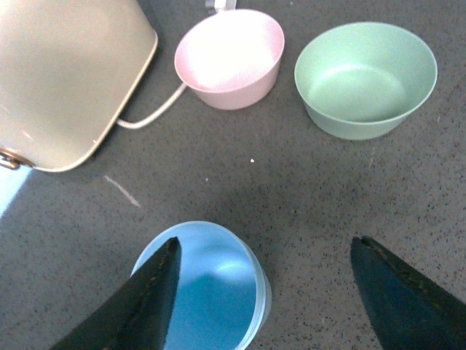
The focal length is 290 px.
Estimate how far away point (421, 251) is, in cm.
22.4
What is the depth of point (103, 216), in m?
0.30
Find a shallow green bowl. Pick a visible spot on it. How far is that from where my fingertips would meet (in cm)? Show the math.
Where the fingertips would meet: at (256, 243), depth ≈ 10.0 cm
Shallow green bowl: at (364, 79), depth ≈ 28.9 cm
Forward = object depth - fingertip depth = 28.9 - 10.0 = 18.9 cm
Right of the fingertips ≈ 12.4 cm
Down from the fingertips ≈ -12.1 cm
Straight-line distance = sqrt(forward^2 + right^2 + down^2) = sqrt(18.9^2 + 12.4^2 + (-12.1)^2) = 25.6 cm
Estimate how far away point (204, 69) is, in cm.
32.9
